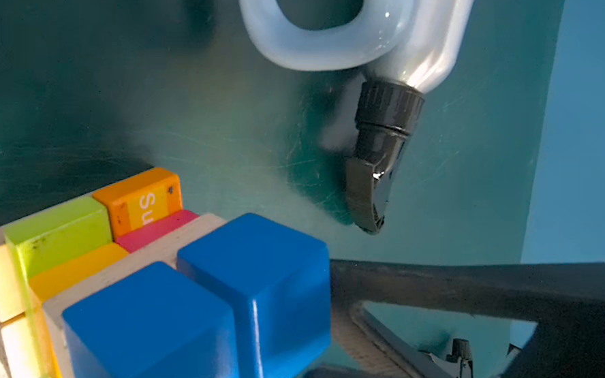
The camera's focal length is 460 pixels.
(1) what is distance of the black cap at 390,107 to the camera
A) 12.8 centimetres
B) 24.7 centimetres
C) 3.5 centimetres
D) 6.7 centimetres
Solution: B
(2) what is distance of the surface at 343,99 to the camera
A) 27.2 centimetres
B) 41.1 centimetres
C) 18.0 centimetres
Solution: A
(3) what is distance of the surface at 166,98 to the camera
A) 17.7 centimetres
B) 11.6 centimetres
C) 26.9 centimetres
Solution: A
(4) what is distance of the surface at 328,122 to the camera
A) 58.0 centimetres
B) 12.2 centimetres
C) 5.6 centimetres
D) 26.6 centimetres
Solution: D
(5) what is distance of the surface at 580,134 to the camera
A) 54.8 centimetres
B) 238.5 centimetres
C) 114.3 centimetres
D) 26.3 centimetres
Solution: A
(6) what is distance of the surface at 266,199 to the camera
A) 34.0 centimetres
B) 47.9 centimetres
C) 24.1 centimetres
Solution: C
